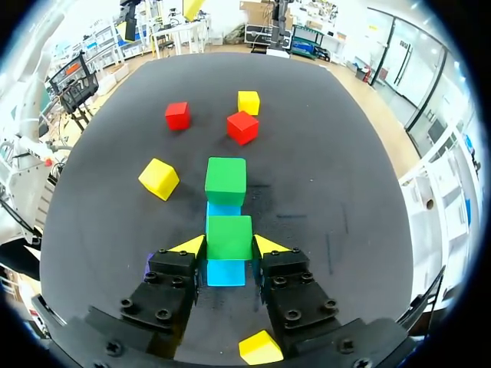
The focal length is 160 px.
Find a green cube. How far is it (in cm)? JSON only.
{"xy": [229, 234], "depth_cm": 9.8}
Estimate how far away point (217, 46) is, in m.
2.627
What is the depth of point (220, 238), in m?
0.096
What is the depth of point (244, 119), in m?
0.200
